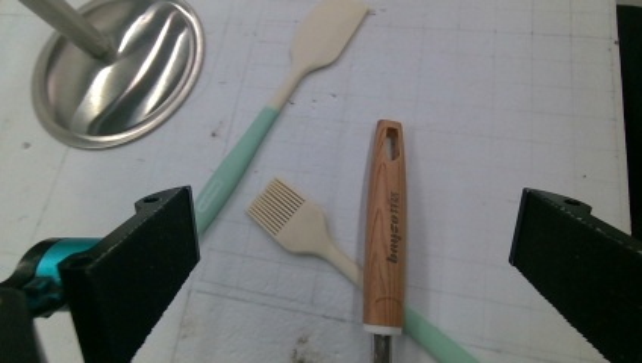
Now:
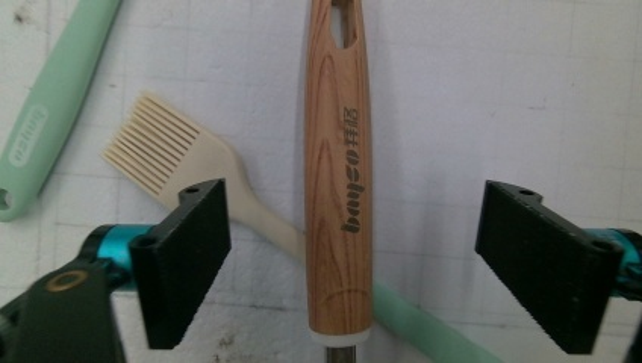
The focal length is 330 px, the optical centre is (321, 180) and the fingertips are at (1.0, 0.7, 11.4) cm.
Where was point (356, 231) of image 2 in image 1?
[395, 262]
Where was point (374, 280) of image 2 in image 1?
[406, 304]
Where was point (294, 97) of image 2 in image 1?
[361, 185]
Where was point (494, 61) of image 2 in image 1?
[483, 172]
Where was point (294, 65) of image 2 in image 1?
[362, 167]
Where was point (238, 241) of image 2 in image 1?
[319, 270]
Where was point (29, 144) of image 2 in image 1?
[209, 200]
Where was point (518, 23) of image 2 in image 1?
[497, 151]
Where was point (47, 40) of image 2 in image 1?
[226, 146]
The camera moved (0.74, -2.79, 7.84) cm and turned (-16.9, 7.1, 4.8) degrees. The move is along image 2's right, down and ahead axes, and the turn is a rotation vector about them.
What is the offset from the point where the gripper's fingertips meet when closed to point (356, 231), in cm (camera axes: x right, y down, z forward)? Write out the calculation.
In image 1: (395, 262)
Lens distortion: small
Corrected for the turn = (395, 262) rotated by (16.9, -7.1, -4.8) degrees = (354, 158)
Disparity in y = 158 - 231 = -73 px
Pixels from centre = 158 - 180 = -22 px
Depth = (focal length · move down - pixels from centre · move ahead) / disparity = (330 · (-2.79) - (-22) · 7.84) / (-73) = (-920.7 - (-172.48)) / (-73) = -748.22 / (-73) = 10.2 cm
Right of the camera = (x - centre x) · depth / focal length = (356 - 321) · 10.2 / 330 = 1.1 cm
Down from the camera = (y - centre y) · depth / focal length = (231 - 180) · 10.2 / 330 = 1.6 cm
Offset = (right, down, depth) - fingertips = (1.1, 1.6, 10.2) - (1.0, 0.7, 11.4) = (0.1, 0.9, -1.2) cm
Between the fingers? yes
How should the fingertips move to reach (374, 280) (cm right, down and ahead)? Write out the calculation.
In image 1: (406, 304)
Lens distortion: small
Corrected for the turn = (406, 304) rotated by (16.9, -7.1, -4.8) degrees = (365, 195)
Disparity in y = 195 - 280 = -85 px
Pixels from centre = 195 - 180 = 15 px
Depth = (focal length · move down - pixels from centre · move ahead) / disparity = (330 · (-2.79) - 15 · 7.84) / (-85) = (-920.7 - 117.6) / (-85) = -1038.3 / (-85) = 12.2 cm
Right of the camera = (x - centre x) · depth / focal length = (374 - 321) · 12.2 / 330 = 2.0 cm
Down from the camera = (y - centre y) · depth / focal length = (280 - 180) · 12.2 / 330 = 3.7 cm
Offset = (right, down, depth) - fingertips = (2.0, 3.7, 12.2) - (1.0, 0.7, 11.4) = (1.0, 3.0, 0.8) cm
Between the fingers? no
